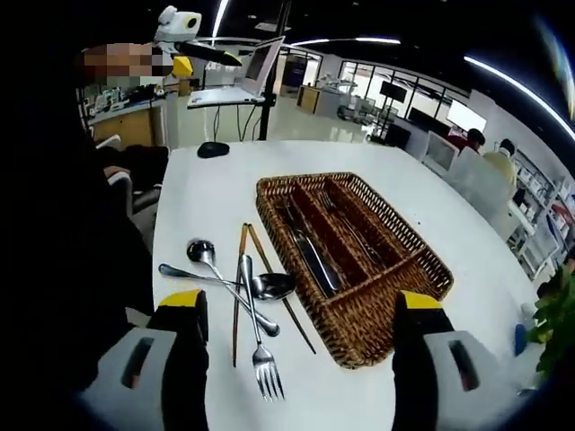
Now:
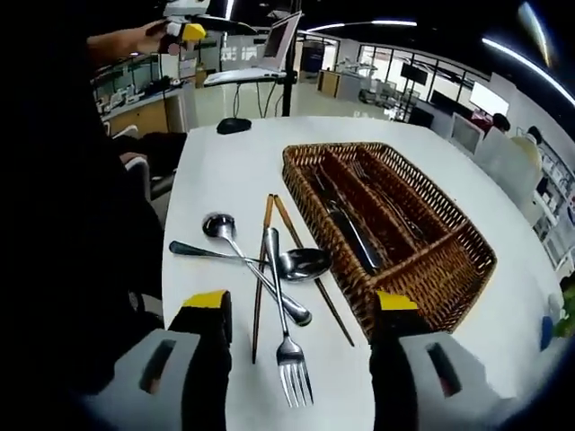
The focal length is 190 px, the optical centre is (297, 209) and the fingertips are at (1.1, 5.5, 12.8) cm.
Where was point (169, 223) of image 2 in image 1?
[156, 246]
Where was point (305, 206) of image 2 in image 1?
[274, 235]
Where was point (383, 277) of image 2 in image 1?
[337, 299]
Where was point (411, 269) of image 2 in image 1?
[368, 290]
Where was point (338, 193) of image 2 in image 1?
[305, 222]
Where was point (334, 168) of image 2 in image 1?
[302, 199]
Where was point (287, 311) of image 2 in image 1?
[260, 325]
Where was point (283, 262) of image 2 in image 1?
[255, 284]
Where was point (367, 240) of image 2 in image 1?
[329, 265]
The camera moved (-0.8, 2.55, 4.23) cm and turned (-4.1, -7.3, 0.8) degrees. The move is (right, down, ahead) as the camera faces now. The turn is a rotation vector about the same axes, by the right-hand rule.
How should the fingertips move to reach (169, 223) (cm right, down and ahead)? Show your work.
Match in image 1: (156, 246)
Lens distortion: too large to triangulate
Depth ≈ 24.2 cm
Right of the camera ≈ -19.7 cm
Down from the camera ≈ 2.1 cm
Offset = (right, down, depth) − fingertips = (-19.7, 2.1, 24.2) − (1.1, 5.5, 12.8) = (-20.8, -3.4, 11.4) cm
If I closed now, would that point be between the fingertips? no
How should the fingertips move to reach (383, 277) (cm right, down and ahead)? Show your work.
Match in image 1: (337, 299)
Lens distortion: too large to triangulate
Depth ≈ 16.1 cm
Right of the camera ≈ 8.2 cm
Down from the camera ≈ 6.6 cm
Offset = (right, down, depth) − fingertips = (8.2, 6.6, 16.1) − (1.1, 5.5, 12.8) = (7.1, 1.1, 3.3) cm
If I closed now, would that point be between the fingertips? no
